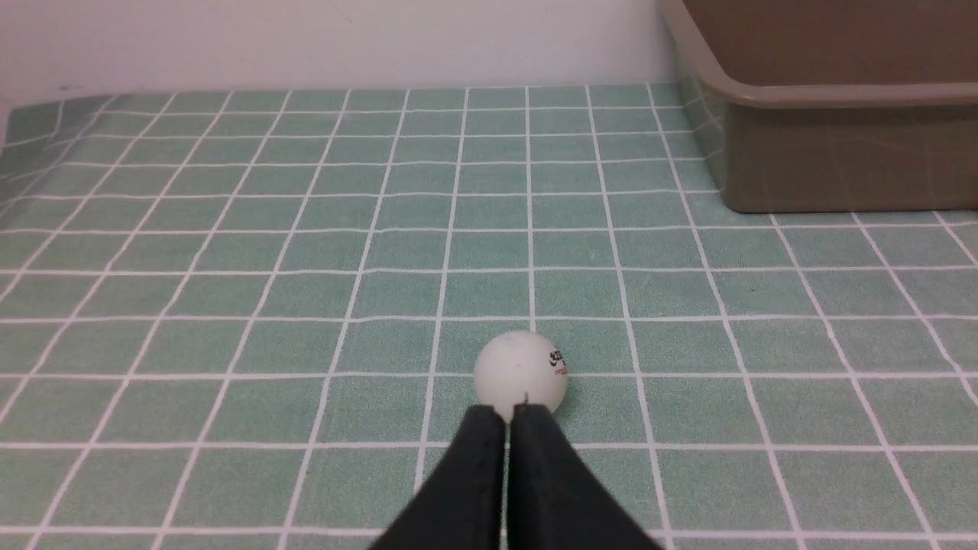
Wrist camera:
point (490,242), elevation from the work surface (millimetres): 0
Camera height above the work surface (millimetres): 227
